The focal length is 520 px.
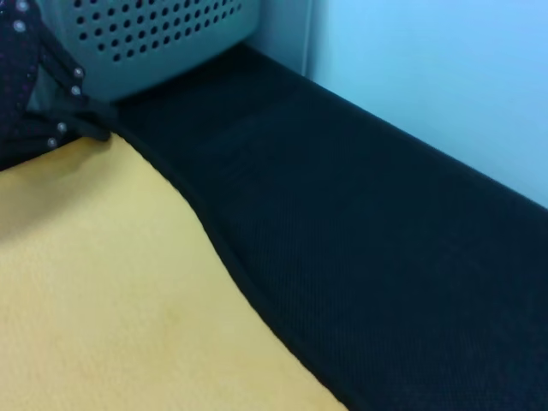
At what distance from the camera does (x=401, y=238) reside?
290mm

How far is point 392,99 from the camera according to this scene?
16.41 inches

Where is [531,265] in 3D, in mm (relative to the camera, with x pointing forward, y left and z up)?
(282, -135, -32)

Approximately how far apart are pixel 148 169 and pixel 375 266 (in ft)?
0.48

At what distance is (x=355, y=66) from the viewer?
42.9 centimetres

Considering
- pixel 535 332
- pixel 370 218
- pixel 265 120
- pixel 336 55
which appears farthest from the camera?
pixel 336 55

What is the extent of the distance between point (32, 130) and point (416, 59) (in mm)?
263

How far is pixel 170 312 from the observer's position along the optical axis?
23.8 centimetres

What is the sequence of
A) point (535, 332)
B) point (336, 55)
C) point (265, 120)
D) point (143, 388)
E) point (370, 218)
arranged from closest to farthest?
point (143, 388)
point (535, 332)
point (370, 218)
point (265, 120)
point (336, 55)

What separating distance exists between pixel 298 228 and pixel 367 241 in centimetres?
3.9

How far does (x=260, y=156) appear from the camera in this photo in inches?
13.23

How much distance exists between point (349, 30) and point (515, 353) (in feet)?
0.91

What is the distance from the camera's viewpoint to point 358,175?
0.33 metres

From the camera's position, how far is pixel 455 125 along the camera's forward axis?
1.259 feet

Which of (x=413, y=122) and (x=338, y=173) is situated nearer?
(x=338, y=173)

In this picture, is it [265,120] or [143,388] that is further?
[265,120]

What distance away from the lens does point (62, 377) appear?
0.21 meters

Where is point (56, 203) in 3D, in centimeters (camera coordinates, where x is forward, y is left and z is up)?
(28.5, 12.2, 0.2)

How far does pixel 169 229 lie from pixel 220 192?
0.04 meters

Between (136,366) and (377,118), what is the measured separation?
247mm

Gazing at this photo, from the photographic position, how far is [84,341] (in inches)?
8.81

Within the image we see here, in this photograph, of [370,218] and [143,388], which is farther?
[370,218]

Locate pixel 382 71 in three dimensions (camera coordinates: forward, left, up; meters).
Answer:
(0.411, -0.081, 0.107)
